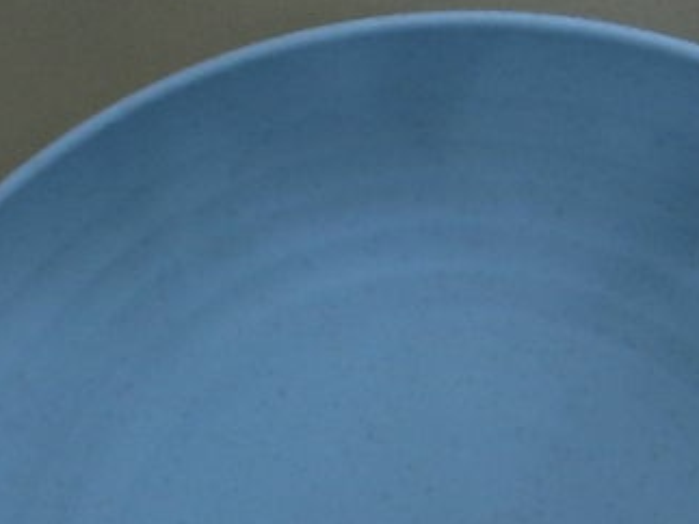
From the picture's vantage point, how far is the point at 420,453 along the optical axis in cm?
17.6

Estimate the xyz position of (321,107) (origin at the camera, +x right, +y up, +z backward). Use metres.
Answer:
(-0.005, 0.026, -0.166)

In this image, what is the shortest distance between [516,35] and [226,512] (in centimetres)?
9.5

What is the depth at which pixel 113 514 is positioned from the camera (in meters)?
0.177

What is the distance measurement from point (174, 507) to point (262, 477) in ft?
0.054

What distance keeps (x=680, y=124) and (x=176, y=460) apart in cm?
10.3

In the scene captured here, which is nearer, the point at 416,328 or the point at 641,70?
the point at 641,70

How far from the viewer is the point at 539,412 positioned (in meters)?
0.176

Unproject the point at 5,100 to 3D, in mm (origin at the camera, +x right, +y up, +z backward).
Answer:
(-67, 32, -194)

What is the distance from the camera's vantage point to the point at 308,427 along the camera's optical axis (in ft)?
0.585

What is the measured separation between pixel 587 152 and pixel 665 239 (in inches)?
0.81

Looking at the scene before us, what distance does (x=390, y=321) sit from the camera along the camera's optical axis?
0.179 m

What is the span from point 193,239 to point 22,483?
0.051 meters

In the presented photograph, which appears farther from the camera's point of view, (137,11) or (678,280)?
(137,11)

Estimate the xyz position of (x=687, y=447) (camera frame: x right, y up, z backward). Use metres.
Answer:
(0.058, -0.032, -0.173)

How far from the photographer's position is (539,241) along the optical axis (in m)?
0.177

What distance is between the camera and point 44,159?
0.526 feet

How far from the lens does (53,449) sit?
0.570ft

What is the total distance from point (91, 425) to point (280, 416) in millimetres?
33

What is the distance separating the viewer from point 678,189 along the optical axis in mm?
168
